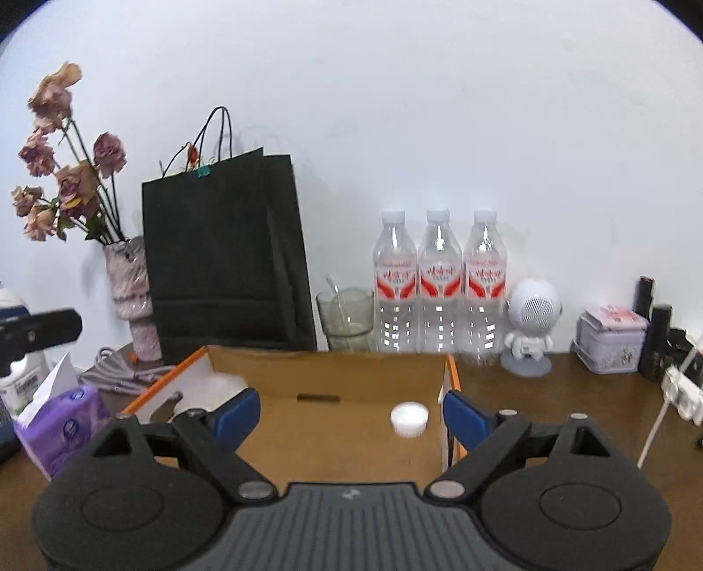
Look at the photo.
To reach the open cardboard box seen at 334,374, does the white figurine need to go left or right, judging by the image?

left

Estimate the width of the small white cap seen at 410,420: is it below 90mm? (yes/no)

yes

The tin seen at 609,341 is where the black paper bag seen at 224,259 has to end up. Which way does it move, left or right?

right

With the small white cap seen at 410,420 as the goal, is the required motion of the white translucent packet to the left or to the right in the image?

right

In the image, is the small white cap seen at 410,420 down or up with respect to the white figurine?

down

Should the small white cap seen at 410,420 go down or up in the frame in order to reach the black paper bag seen at 224,259?

up

